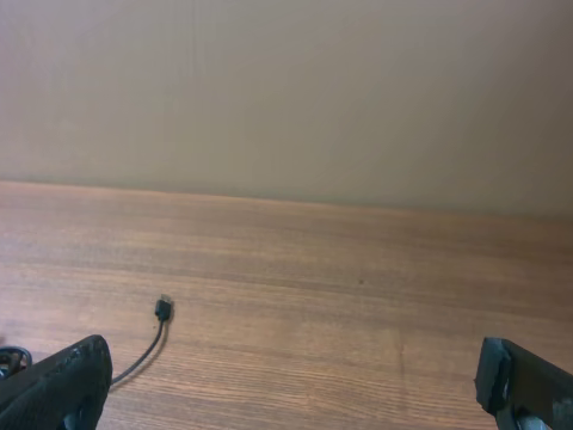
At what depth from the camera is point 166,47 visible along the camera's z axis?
57.2 cm

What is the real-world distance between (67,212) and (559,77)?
2.402ft

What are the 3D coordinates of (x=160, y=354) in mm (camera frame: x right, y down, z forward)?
(-109, 120, 339)

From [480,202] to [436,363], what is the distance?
1.204 ft

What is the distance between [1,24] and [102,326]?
514 mm

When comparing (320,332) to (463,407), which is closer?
(463,407)

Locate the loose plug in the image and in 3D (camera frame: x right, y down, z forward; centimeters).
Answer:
[162,307], at (-12.0, 9.0, 38.1)

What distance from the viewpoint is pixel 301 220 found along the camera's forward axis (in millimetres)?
574

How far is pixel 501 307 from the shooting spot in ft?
1.30

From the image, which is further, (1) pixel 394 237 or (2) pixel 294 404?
(1) pixel 394 237

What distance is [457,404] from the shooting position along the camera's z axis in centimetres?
29.3

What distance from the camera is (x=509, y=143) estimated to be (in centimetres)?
56.6

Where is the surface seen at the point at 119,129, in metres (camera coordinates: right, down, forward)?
(-0.270, -0.139, 0.637)

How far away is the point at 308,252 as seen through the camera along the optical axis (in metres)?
0.49

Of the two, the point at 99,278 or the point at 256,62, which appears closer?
the point at 99,278

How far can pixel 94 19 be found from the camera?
568 mm

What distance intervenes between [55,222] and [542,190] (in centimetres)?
72.9

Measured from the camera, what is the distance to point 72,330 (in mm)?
363
